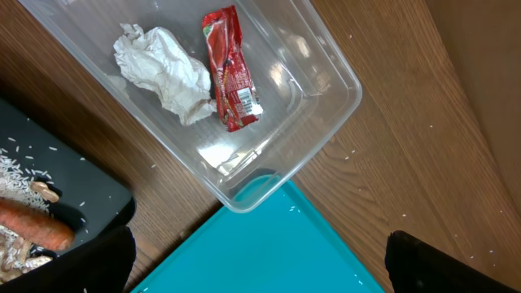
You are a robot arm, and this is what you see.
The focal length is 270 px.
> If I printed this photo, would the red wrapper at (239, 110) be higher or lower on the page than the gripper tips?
higher
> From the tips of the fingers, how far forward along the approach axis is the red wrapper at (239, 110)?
around 23.3 cm
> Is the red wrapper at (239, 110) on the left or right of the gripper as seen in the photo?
left
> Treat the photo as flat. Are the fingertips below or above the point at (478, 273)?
above
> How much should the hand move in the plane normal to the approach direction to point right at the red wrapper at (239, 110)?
2.5 cm to the left / 2.8 cm down
